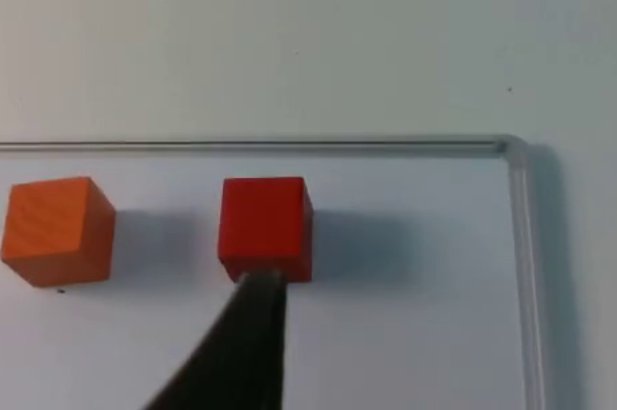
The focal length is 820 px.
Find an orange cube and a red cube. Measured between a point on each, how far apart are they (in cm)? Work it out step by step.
Orange cube: at (57, 229), depth: about 48.8 cm
Red cube: at (265, 224), depth: about 47.4 cm
Difference in the image plane: about 12.4 cm
Depth difference = 48.8 - 47.4 = 1.4 cm
Straight-line distance = sqrt(difference in the image plane^2 + depth difference^2) = sqrt(12.4^2 + 1.4^2) = 12.5 cm
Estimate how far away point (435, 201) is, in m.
0.526
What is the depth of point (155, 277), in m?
0.525
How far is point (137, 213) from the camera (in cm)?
55.0
